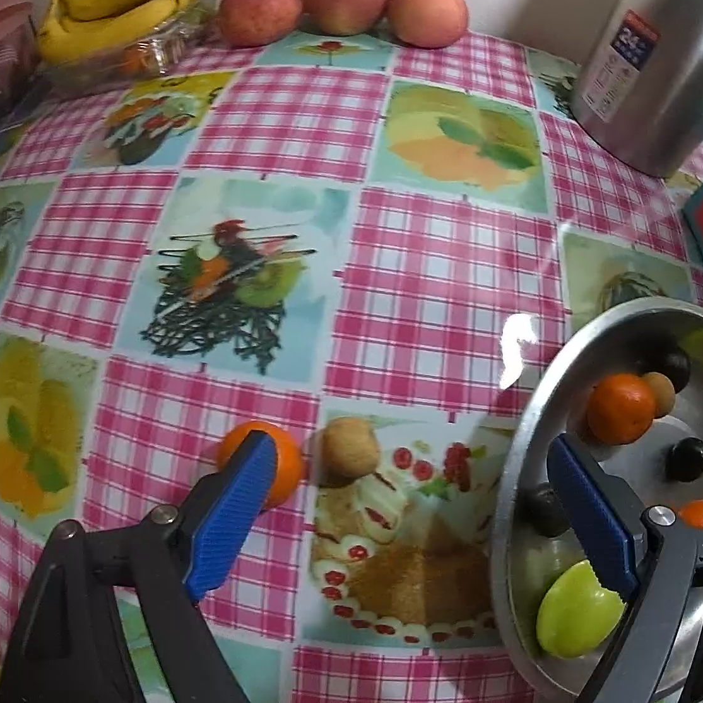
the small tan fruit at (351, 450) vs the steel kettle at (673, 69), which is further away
steel kettle

